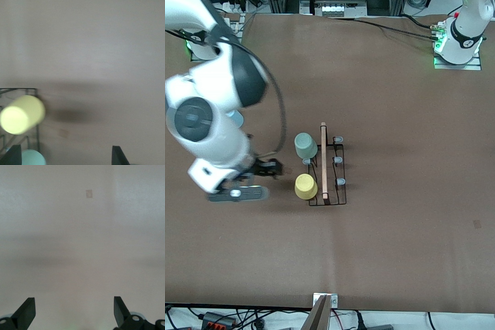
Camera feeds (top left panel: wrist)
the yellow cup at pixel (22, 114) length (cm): 10.7
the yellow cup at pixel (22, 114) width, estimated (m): 0.068
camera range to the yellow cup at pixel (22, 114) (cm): 30.4
